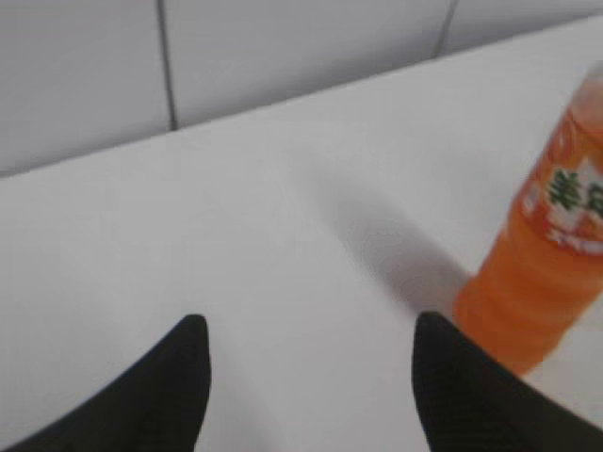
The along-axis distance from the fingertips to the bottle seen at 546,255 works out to 102 millimeters.
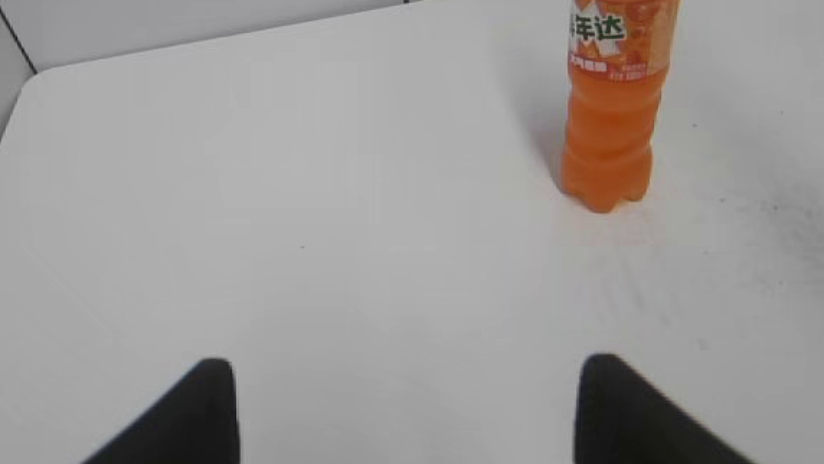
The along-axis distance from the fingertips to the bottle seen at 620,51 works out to 304 millimeters.
